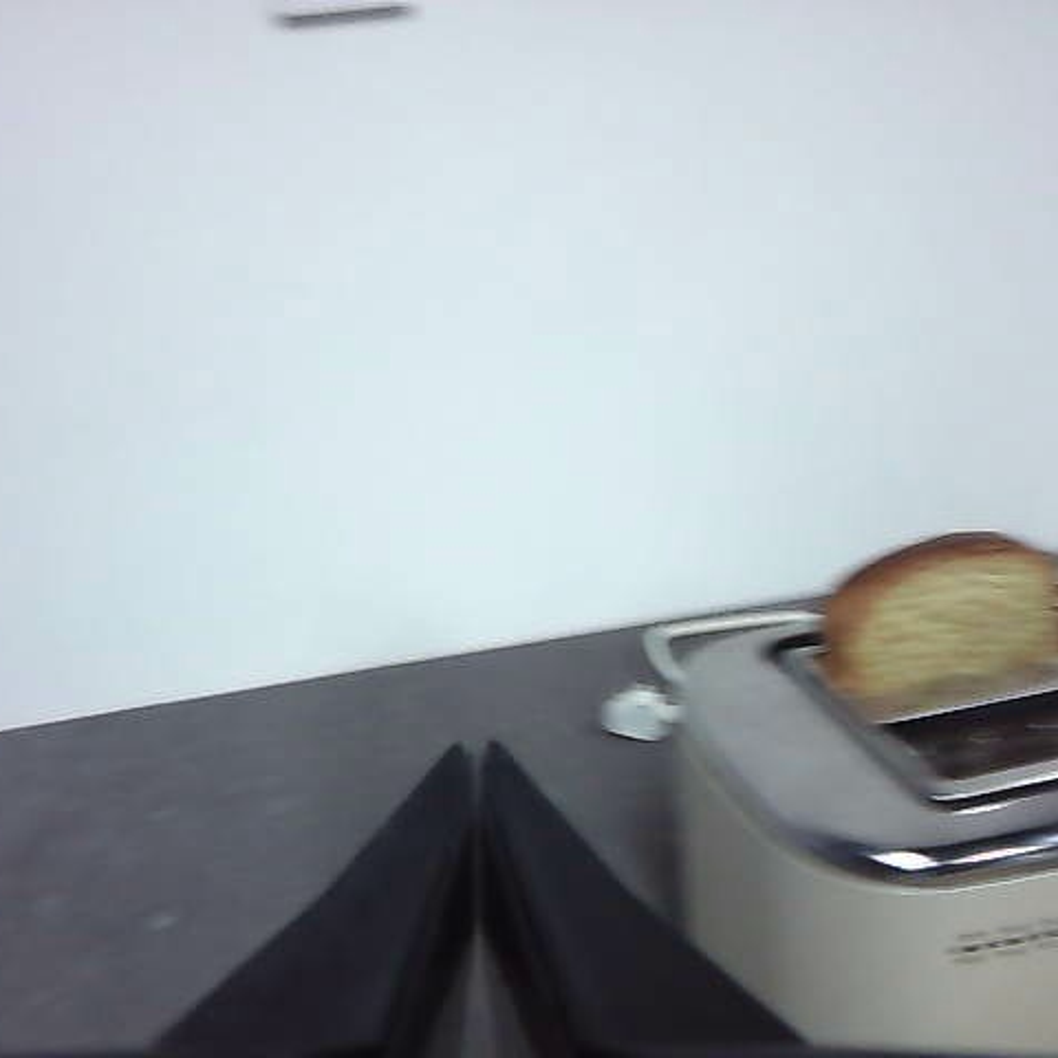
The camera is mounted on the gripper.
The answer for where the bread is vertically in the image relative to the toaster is up.
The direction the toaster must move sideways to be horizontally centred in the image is left.
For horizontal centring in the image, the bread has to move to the left.
